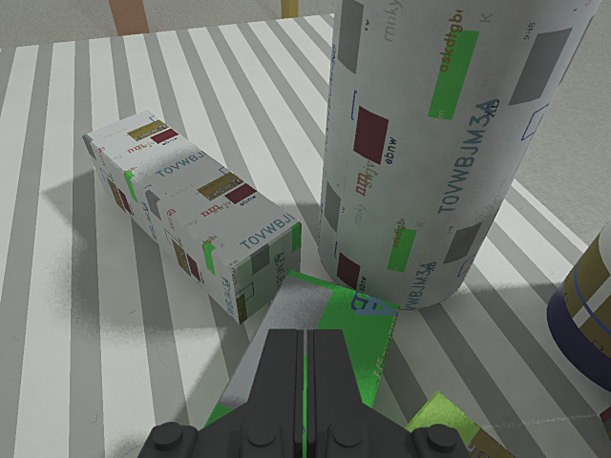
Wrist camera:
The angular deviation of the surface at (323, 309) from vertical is 90°.
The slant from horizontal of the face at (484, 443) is 0°.
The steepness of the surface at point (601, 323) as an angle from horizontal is 90°.
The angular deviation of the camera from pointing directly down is 44°.
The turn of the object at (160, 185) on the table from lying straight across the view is 45°.
